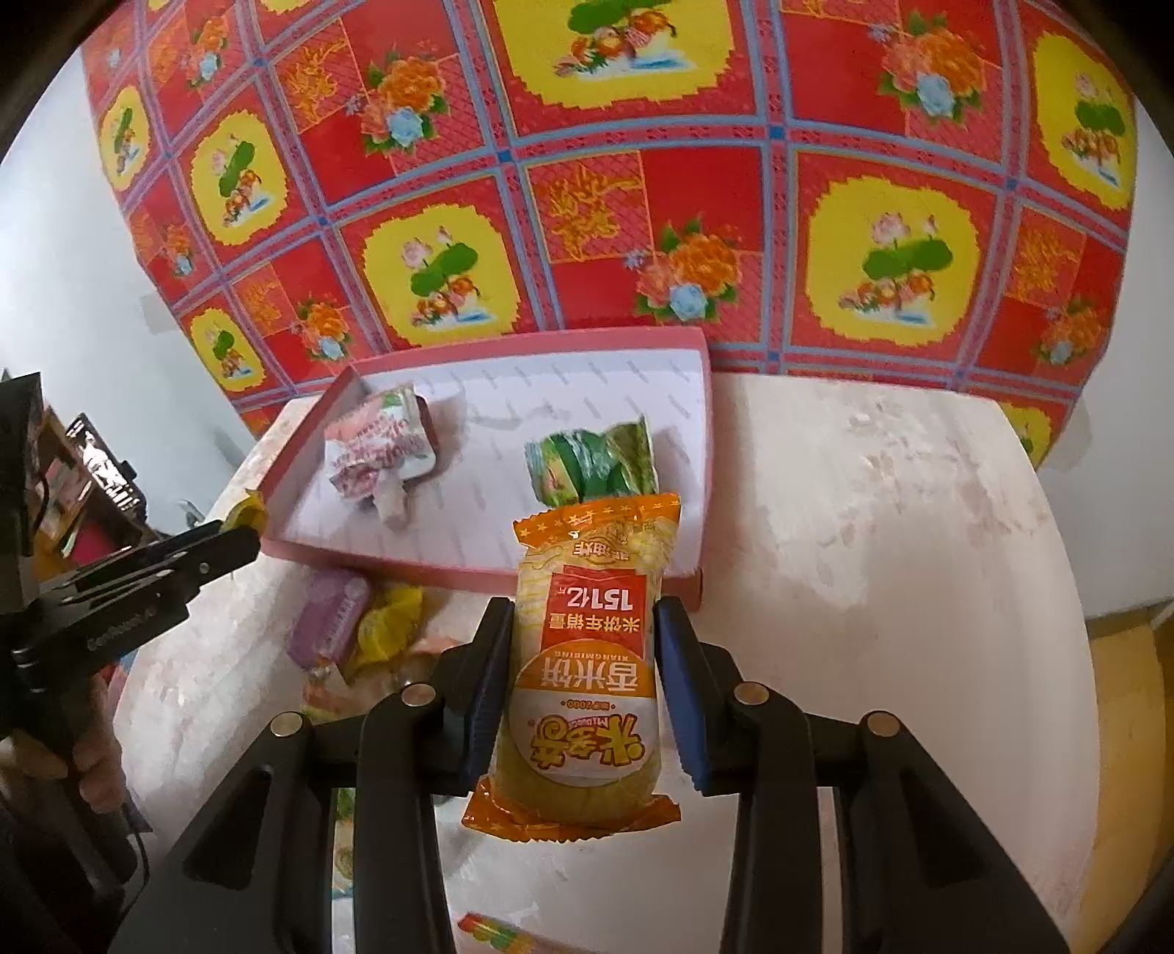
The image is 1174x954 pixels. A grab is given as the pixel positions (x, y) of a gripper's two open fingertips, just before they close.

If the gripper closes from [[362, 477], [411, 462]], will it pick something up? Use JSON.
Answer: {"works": false, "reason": "too_narrow"}

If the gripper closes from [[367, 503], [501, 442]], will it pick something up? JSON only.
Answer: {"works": false, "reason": "slips"}

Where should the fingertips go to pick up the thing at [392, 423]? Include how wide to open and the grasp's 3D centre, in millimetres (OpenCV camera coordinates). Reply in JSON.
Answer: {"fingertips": [[330, 495], [450, 439]], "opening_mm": 90, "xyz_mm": [-126, -15, 263]}

